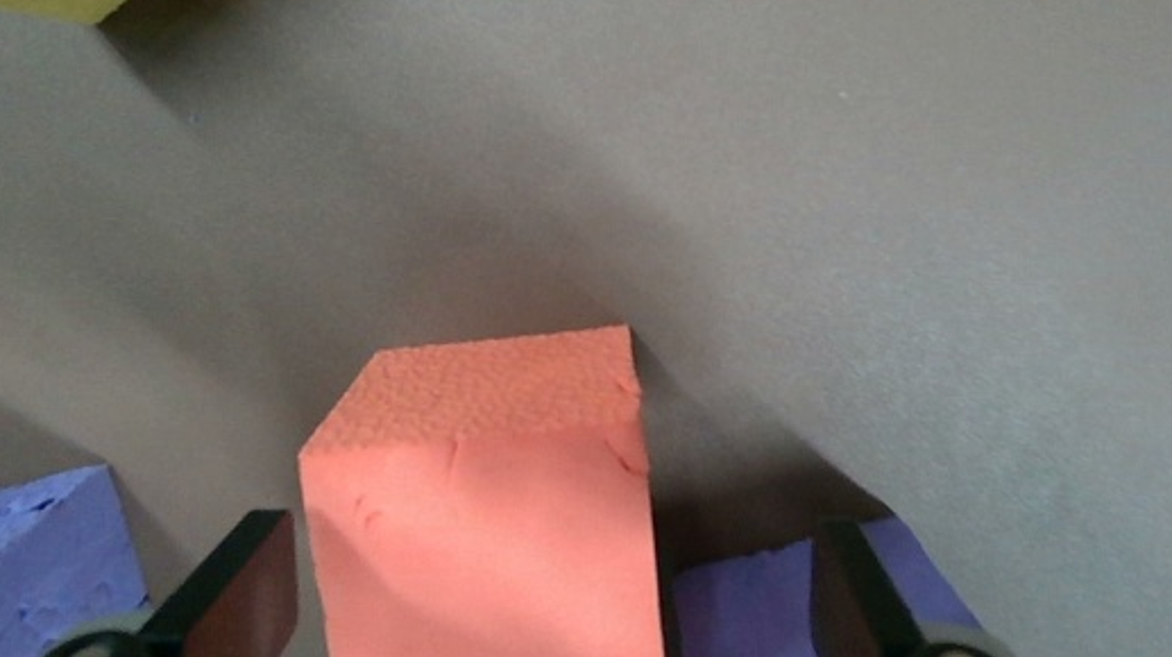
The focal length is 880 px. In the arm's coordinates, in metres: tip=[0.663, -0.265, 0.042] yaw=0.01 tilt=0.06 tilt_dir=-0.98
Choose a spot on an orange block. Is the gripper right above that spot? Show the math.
Orange block: at (483, 551)
Where the gripper would land: (554, 563)
Error right in the picture ≈ -0.011 m
Error up in the picture ≈ 0.009 m
Picture right, in the arm's axes = (cos(yaw), sin(yaw)) = (cos(0.01), sin(0.01)) = (1.000, 0.010)
Picture up, in the arm's axes = (-sin(yaw), cos(yaw)) = (-0.010, 1.000)
Move = error right × picture right + error up × picture up = -0.011 × (1.000, 0.010) + 0.009 × (-0.010, 1.000) = (-0.011, 0.009) m
Goal = tip + move = (0.663, -0.265) + (-0.011, 0.009) = (0.652, -0.256) m
Length of the move = √((-0.011)² + 0.009²) = 0.014 m
Lined up (within 0.02 m)? 0.014 < 0.02, so yes
